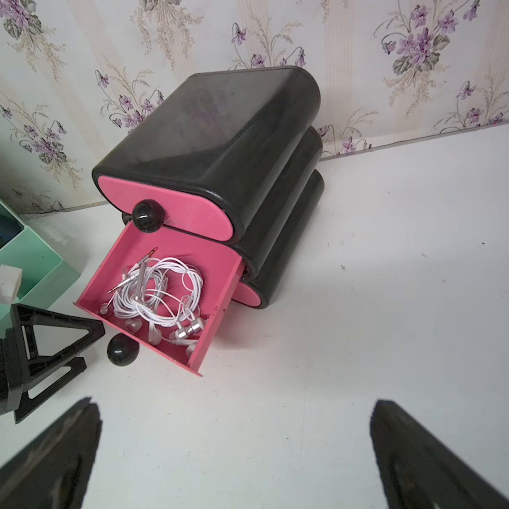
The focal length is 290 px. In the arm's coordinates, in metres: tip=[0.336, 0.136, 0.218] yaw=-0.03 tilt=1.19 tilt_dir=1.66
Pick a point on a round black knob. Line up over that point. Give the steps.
Round black knob: pixel (149, 214)
Where the gripper would land: (297, 478)
Gap right in the image: about -0.095 m
Gap up in the image: about 0.177 m
Image right, in the arm's axes = (cos(yaw), sin(yaw)) = (cos(-0.03), sin(-0.03)) = (1.000, -0.030)
Image up, in the arm's axes = (-sin(yaw), cos(yaw)) = (0.030, 1.000)
Move = gap right * image right + gap up * image up = -0.095 * (1.000, -0.030) + 0.177 * (0.030, 1.000) = (-0.090, 0.180) m
Target = tip + move = (0.336, 0.136) + (-0.090, 0.180) = (0.246, 0.316) m
Distance to move = sqrt((-0.090)^2 + 0.180^2) = 0.201 m
Lined up before moving (within 0.02 m)? 0.201 >= 0.02, so no
